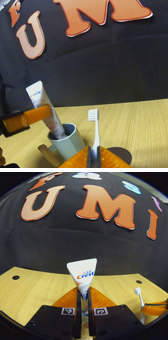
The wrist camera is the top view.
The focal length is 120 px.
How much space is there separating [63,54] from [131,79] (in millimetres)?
341

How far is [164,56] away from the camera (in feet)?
1.05

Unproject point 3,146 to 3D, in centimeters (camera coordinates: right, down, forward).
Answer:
(-37.1, 29.0, 33.0)

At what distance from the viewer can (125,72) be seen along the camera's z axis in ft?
1.39

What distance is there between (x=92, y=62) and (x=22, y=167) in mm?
508

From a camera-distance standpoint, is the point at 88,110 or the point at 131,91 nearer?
the point at 131,91

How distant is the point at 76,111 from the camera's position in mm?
535

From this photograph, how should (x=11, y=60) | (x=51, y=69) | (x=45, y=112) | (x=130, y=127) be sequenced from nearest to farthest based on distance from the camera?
(x=45, y=112) < (x=130, y=127) < (x=51, y=69) < (x=11, y=60)

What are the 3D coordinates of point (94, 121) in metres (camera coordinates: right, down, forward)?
(0.035, 0.153, 0.385)

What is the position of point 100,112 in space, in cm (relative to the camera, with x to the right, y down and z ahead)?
(6.6, 13.3, 44.7)

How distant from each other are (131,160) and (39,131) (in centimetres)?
38.0

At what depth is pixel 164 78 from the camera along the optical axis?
0.35 metres

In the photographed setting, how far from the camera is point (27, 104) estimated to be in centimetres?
84.9

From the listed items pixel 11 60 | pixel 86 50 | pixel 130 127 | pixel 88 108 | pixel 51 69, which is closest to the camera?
pixel 130 127

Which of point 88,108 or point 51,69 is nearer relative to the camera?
point 88,108

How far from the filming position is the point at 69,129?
247 mm

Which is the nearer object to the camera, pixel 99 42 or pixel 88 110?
pixel 99 42

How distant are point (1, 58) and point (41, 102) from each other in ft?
3.12

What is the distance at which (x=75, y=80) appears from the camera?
0.56 meters

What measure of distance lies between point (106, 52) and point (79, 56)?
0.13m

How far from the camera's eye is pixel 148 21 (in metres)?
0.29

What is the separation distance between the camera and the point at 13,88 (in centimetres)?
84.6

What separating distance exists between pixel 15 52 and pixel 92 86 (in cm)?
66.7
